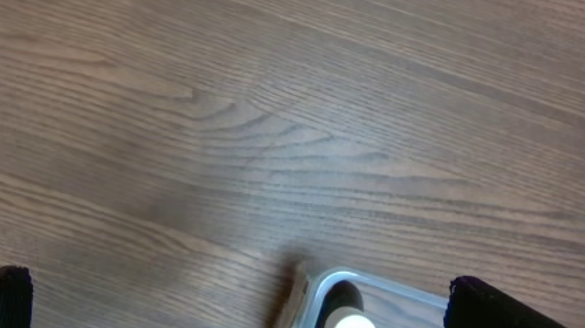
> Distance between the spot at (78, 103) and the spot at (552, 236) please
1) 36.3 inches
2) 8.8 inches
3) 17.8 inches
3
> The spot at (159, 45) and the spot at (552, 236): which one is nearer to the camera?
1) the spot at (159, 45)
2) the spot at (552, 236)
1
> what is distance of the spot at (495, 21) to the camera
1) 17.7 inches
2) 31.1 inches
1
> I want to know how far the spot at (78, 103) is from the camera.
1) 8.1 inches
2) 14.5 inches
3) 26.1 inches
2
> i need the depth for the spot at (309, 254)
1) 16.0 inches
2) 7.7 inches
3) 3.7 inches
1
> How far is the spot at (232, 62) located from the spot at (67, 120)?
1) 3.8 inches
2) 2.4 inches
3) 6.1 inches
3
